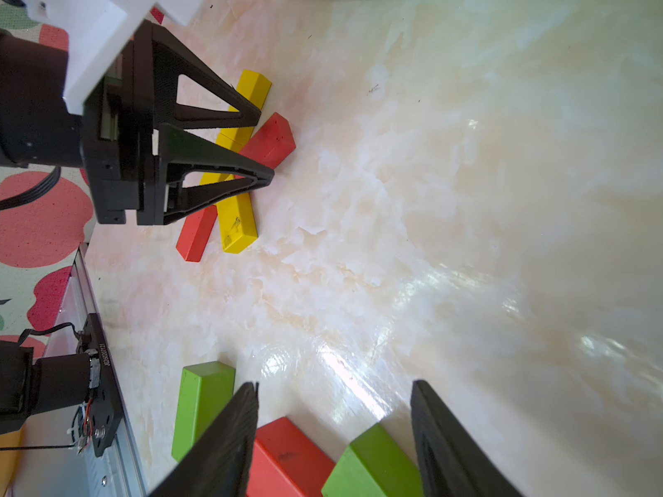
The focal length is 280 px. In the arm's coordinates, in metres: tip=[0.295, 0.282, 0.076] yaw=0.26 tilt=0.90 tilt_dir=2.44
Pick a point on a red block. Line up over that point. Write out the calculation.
Red block: at (291, 466)
Spot straight below the gripper: (404, 368)
Offset right in the picture ~ -0.059 m
Offset up in the picture ~ -0.052 m
Picture right, in the arm's axes = (cos(yaw), sin(yaw)) = (cos(0.26), sin(0.26)) = (0.966, 0.257)
Picture up, in the arm's axes = (-sin(yaw), cos(yaw)) = (-0.257, 0.966)
Move = offset right * picture right + offset up * picture up = -0.059 * (0.966, 0.257) + (-0.052) * (-0.257, 0.966) = (-0.044, -0.065) m
New position = tip + move = (0.295, 0.282) + (-0.044, -0.065) = (0.251, 0.217) m
Length of the move = sqrt((-0.044)**2 + (-0.065)**2) = 0.078 m
Already lined up (within 0.02 m)? 0.078 >= 0.02, so no
